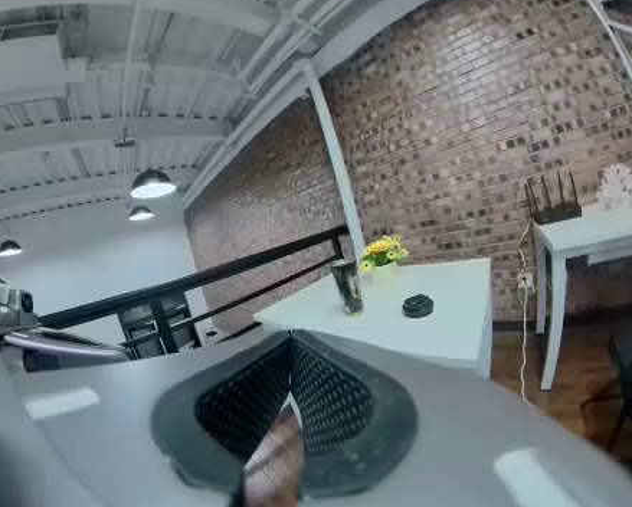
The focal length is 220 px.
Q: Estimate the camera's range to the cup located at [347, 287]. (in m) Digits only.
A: 0.65
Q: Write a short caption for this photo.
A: Gripper facing a table by a brick wall
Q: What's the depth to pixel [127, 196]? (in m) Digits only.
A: 3.74
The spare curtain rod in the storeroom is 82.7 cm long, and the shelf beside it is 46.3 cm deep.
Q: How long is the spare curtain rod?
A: The spare curtain rod is 82.7 cm long.
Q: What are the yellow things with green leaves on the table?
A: Flowers in a pot
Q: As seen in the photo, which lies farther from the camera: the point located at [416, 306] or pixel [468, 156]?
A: pixel [468, 156]
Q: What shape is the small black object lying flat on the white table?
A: It is round, like a thick disc.
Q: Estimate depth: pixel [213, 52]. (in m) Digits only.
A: 1.36
